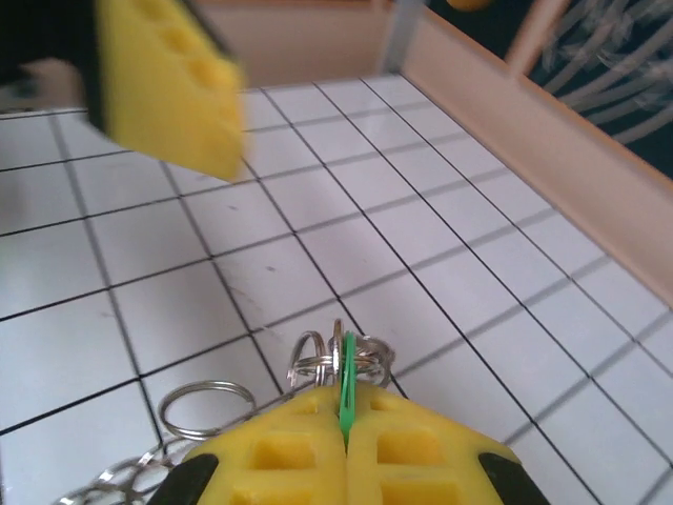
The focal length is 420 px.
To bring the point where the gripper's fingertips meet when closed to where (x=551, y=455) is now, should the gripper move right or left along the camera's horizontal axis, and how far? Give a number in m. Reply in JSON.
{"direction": "right", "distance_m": 0.194}

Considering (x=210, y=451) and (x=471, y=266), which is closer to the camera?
(x=210, y=451)

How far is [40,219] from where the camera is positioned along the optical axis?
424 mm

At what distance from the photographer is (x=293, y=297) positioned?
0.428 metres

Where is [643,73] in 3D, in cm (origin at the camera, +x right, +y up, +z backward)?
(39.1, 23.4, -52.4)

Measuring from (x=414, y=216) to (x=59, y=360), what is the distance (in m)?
0.417

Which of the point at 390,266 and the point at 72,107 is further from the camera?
the point at 72,107

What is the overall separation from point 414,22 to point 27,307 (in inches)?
31.00

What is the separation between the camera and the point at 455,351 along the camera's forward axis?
0.425 meters

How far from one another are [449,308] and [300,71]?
53.8cm

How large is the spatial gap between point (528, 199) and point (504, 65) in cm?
23.2

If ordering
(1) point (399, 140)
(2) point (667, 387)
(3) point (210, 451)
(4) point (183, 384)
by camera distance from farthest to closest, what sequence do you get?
(1) point (399, 140) > (2) point (667, 387) > (4) point (183, 384) > (3) point (210, 451)

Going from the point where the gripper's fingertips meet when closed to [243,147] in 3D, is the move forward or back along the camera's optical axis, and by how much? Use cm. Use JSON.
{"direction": "forward", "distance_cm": 3.5}

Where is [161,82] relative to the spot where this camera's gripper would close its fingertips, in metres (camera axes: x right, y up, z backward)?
(-0.055, 0.088, -0.033)

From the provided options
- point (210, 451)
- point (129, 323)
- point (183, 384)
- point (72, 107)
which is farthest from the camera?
point (72, 107)

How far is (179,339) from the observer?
37.2 cm

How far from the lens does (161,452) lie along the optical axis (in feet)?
1.022

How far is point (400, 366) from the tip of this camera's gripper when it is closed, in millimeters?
322

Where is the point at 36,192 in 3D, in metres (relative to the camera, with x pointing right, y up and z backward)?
(-0.325, 0.070, -0.446)

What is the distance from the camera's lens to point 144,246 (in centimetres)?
42.9

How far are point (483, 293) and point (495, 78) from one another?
41.4cm

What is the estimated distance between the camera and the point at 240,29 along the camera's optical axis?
2.158ft

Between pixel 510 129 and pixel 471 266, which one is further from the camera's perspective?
pixel 510 129

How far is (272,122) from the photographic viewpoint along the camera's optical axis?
24.46 inches

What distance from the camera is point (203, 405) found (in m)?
0.341

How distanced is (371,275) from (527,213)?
29.0cm

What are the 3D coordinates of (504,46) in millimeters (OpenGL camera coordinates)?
(273, 341, -669)
